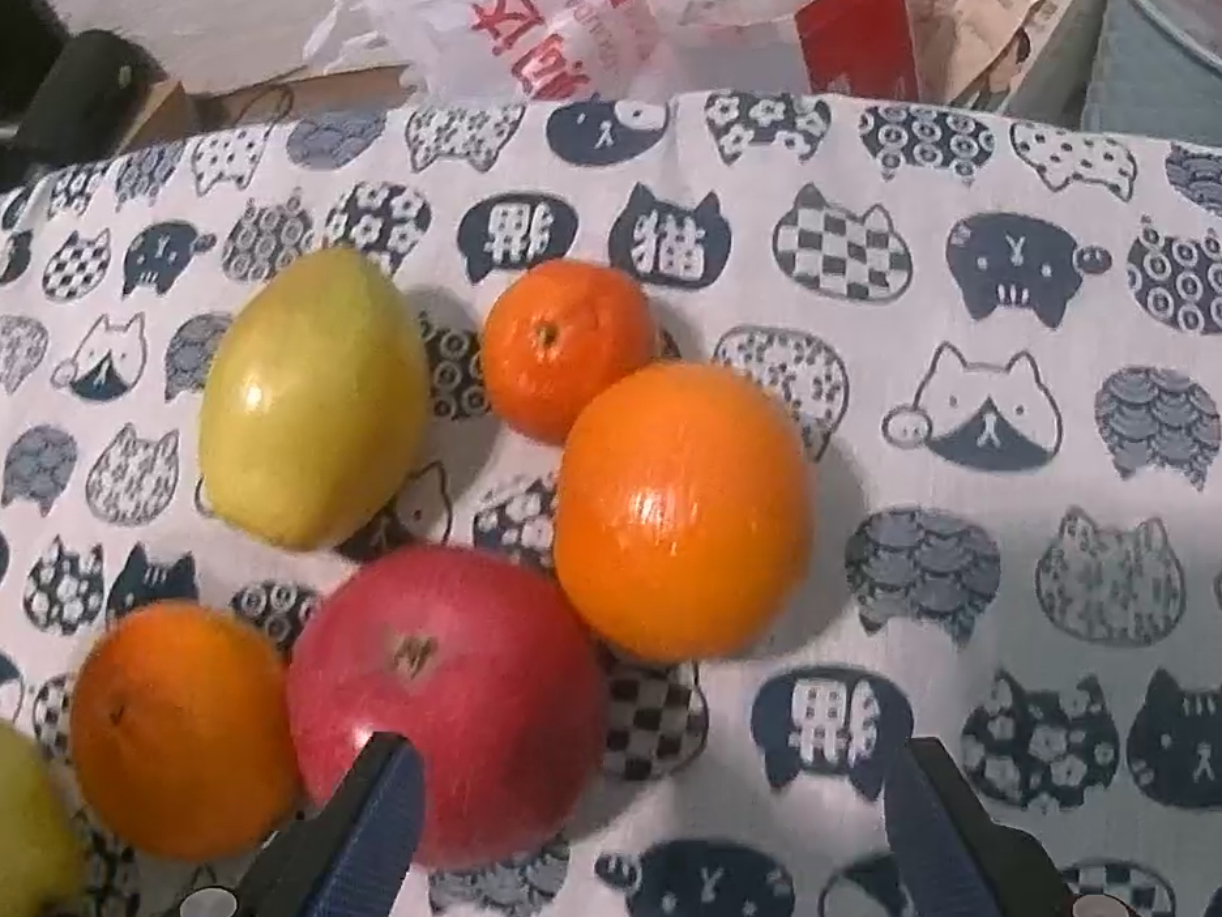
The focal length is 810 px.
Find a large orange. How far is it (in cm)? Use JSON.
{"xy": [683, 489], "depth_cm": 15.2}
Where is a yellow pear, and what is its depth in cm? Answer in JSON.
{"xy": [320, 395], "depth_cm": 17.8}
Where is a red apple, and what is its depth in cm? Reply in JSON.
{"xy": [451, 648], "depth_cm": 14.9}
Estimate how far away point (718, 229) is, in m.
0.219
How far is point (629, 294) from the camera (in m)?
0.191
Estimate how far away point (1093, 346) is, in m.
0.199
